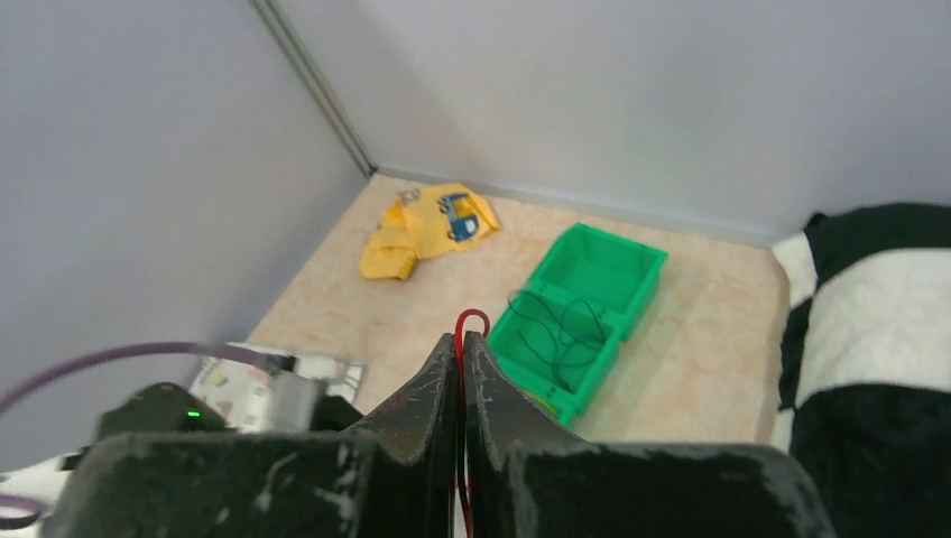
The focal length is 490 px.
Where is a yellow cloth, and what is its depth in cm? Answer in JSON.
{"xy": [437, 219], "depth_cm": 88.6}
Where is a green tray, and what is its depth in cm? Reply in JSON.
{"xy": [599, 269], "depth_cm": 74.7}
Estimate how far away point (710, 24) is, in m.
0.522
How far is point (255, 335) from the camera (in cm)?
88.6
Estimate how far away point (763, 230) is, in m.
0.703
